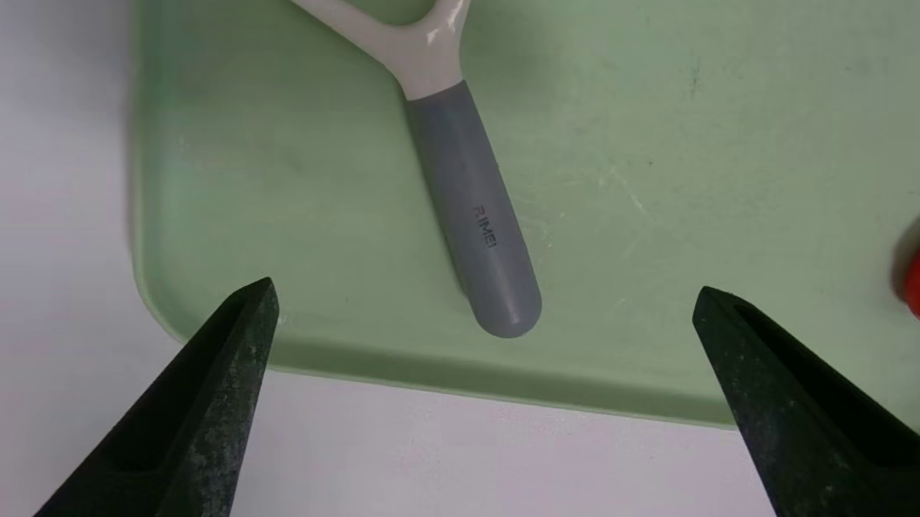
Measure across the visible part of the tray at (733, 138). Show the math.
Real span ≈ 27.5 cm
Edge pixels: (134, 224), (913, 224)
Apparent span = 913 − 134 = 779 px
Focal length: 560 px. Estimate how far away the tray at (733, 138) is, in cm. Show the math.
Depth = focal length × real span / apparent span = 560 × 27.5 / 779 = 19.8 cm
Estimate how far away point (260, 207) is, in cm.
17.9
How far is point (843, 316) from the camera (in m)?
0.232
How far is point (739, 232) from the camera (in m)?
0.205
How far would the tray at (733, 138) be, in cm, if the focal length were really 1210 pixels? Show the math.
Depth = focal length × real span / apparent span = 1210 × 27.5 / 779 = 42.7 cm
